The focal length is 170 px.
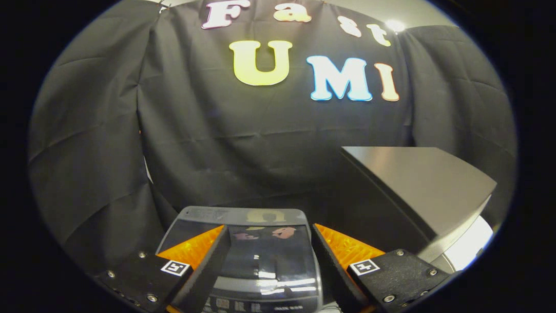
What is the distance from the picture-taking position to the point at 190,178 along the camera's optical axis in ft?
2.431

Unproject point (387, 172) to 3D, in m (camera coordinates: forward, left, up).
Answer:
(0.244, -0.188, -0.030)

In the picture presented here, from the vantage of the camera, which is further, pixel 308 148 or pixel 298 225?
pixel 308 148

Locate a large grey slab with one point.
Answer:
(419, 188)

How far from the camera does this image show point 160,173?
0.671 m

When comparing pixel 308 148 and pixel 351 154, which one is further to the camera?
pixel 308 148

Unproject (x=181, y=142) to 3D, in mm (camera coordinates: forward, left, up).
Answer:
(689, 447, 76)

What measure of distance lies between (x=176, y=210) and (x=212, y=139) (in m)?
0.494

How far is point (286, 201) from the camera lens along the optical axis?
903mm

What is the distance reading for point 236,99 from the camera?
0.735 m

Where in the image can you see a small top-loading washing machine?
(265, 254)

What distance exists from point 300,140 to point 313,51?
1.907 ft

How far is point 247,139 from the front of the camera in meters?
0.785

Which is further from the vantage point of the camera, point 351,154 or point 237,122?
point 237,122

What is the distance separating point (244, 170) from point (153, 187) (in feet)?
1.576

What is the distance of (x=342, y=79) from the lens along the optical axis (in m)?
0.775

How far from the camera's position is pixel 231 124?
29.49 inches

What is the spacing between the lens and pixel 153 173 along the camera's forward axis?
2.149 feet

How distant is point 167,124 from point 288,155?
615 millimetres
